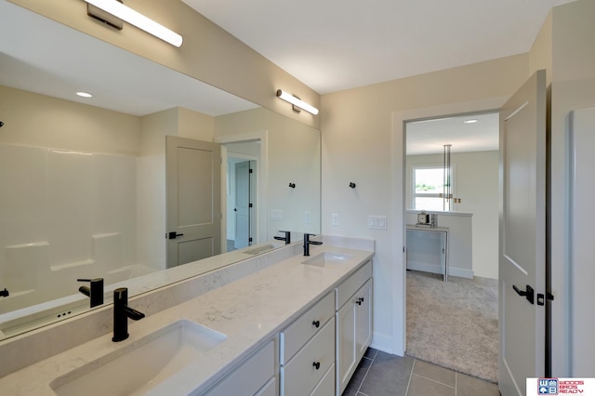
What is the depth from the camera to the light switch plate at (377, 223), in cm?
234.2
